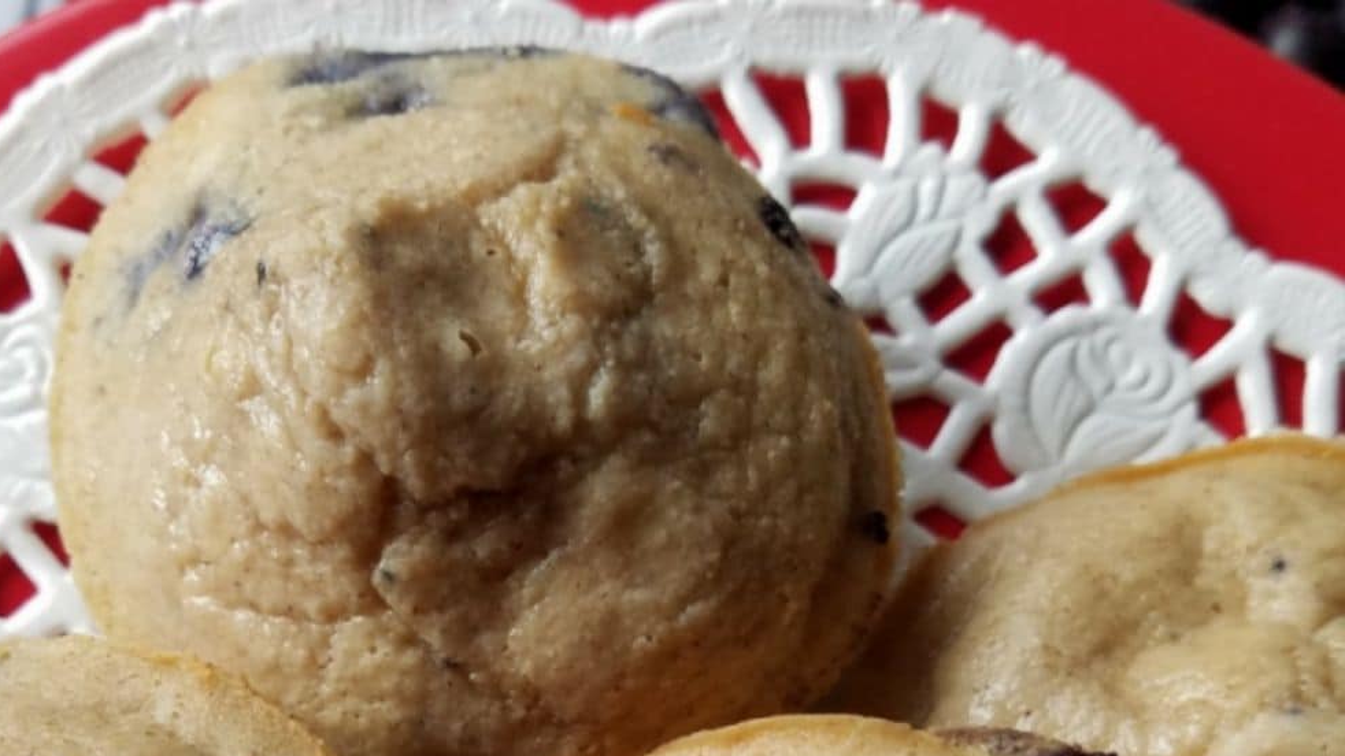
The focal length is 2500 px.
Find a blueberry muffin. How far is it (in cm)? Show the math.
Location: (473, 418)
Edges: (78, 266), (880, 575)
Size in the image = sqrt((880 - 78)^2 + (575 - 266)^2) = 859 px
Physical size ≈ 6.8 cm
Depth = focal length * physical size / size in the image = 2500 * 6.8 / 859 = 19.8 cm
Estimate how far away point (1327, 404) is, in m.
0.24
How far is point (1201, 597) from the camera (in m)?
0.21
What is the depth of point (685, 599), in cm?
19.6
